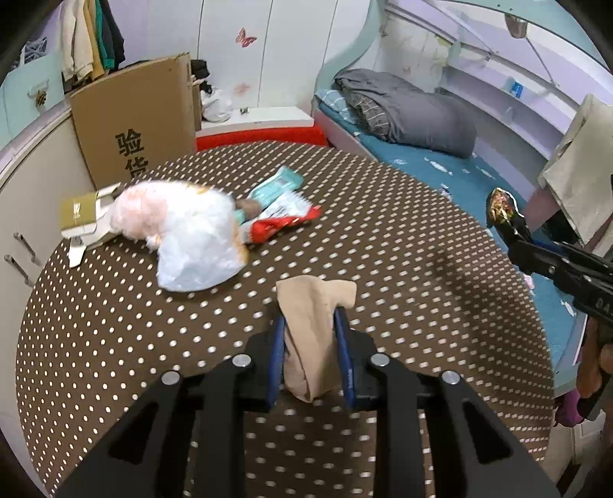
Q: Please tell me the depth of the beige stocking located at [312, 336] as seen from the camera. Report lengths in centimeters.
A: Close to 10.8 cm.
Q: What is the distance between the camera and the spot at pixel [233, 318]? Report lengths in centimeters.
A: The spot at pixel [233, 318] sits about 14.6 cm away.
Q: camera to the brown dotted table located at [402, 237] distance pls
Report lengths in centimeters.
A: Roughly 21.5 cm from the viewpoint.
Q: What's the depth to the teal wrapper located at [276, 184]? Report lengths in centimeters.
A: Around 22.2 cm.
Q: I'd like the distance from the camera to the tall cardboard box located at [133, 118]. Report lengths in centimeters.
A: About 53.2 cm from the camera.
